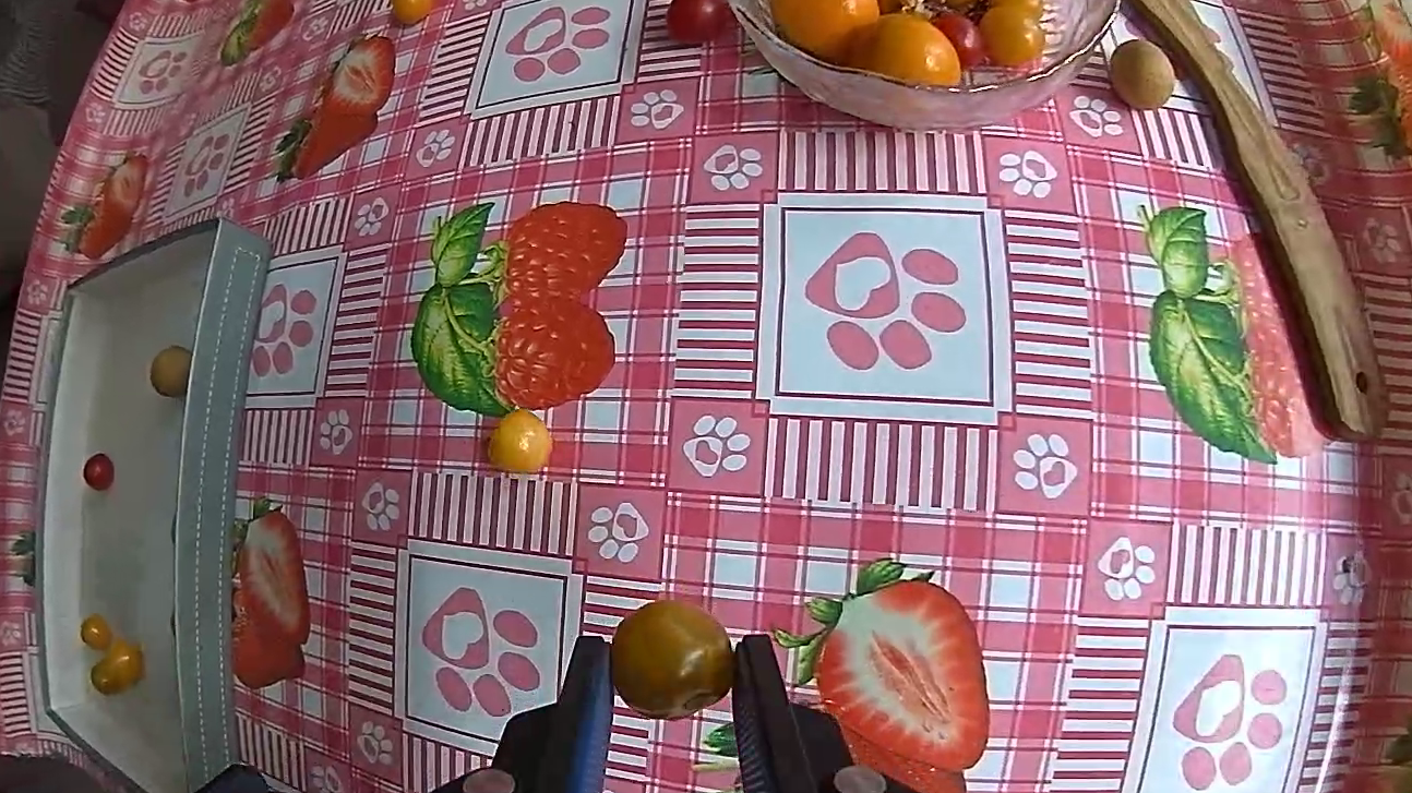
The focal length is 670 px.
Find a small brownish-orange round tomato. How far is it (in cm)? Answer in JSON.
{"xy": [672, 659], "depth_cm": 11.0}
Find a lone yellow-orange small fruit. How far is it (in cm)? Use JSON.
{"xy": [522, 441], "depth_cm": 20.6}
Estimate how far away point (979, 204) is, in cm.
18.0
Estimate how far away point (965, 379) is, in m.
0.180
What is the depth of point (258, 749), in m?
0.257
